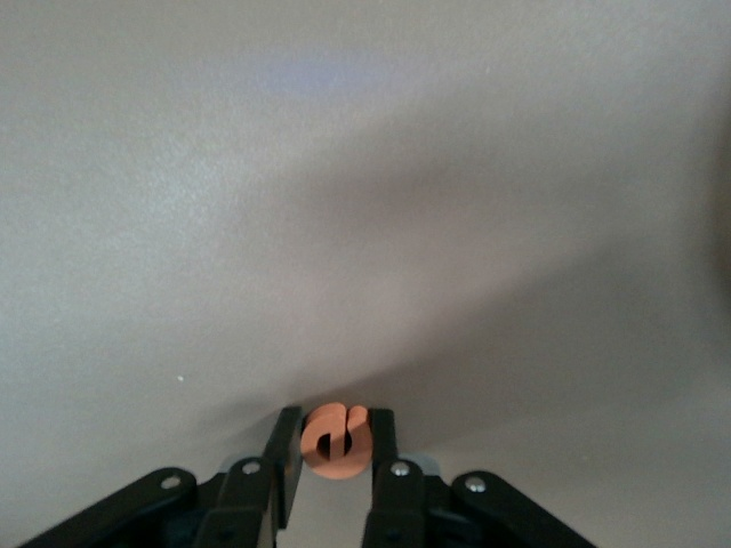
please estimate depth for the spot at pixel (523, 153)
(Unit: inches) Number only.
5.5
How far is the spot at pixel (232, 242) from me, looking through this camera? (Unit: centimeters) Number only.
14.6
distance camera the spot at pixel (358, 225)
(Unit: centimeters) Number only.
14.4
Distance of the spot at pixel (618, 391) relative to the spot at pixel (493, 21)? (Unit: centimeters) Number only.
13.0
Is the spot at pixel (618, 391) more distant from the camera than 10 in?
no
